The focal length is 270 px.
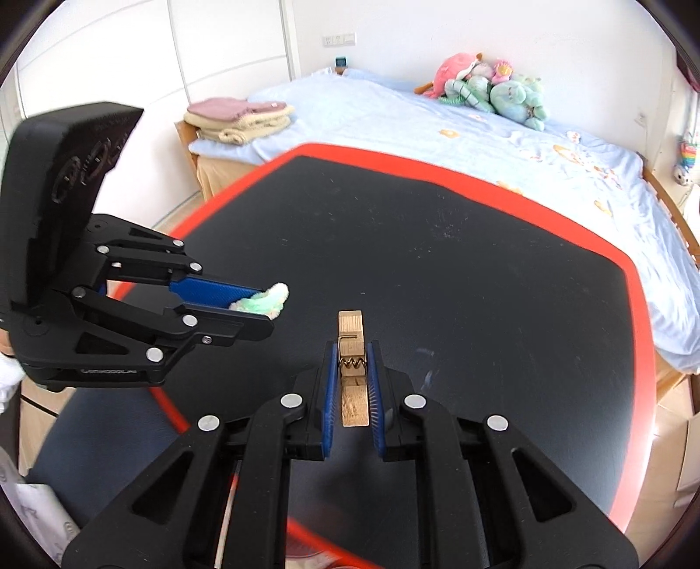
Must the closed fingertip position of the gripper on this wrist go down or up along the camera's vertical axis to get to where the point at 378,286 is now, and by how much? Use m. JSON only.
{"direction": "up", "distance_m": 0.033}

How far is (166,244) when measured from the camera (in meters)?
0.142

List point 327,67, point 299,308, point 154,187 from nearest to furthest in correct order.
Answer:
1. point 299,308
2. point 154,187
3. point 327,67

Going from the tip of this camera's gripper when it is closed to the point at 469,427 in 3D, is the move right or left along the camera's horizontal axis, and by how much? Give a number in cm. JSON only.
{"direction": "right", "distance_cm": 3.8}

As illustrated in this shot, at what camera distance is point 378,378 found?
0.319 feet

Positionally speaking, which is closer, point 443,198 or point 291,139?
point 443,198

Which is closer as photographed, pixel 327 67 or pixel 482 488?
pixel 482 488

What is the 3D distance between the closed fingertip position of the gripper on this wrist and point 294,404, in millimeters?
53

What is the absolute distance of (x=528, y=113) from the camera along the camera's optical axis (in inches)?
32.00

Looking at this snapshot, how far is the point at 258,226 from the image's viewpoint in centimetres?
36.7

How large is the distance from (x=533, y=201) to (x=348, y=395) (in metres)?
0.455

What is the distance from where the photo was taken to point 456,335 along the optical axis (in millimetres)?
240

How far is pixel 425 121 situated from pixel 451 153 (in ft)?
0.973

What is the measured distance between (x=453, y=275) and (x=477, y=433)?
23.6 centimetres

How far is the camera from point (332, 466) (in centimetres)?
17.5

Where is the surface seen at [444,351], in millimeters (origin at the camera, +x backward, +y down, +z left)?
(-231, 62, -87)

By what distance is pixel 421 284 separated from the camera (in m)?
0.282

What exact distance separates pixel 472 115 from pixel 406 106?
28.5cm

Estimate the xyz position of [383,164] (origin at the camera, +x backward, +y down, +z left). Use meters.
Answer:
(-0.461, -0.220, -0.061)

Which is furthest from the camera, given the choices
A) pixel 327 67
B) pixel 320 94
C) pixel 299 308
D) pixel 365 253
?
pixel 327 67

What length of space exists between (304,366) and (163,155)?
4.996ft

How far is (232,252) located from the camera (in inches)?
13.30

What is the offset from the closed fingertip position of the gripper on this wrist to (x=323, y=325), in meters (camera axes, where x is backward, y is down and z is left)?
(-0.129, 0.004, 0.026)

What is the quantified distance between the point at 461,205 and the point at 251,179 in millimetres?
377

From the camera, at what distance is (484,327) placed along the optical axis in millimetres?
243

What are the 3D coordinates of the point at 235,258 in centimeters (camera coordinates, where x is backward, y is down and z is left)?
(-32.9, -3.2, 14.9)

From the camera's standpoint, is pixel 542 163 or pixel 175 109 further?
pixel 175 109
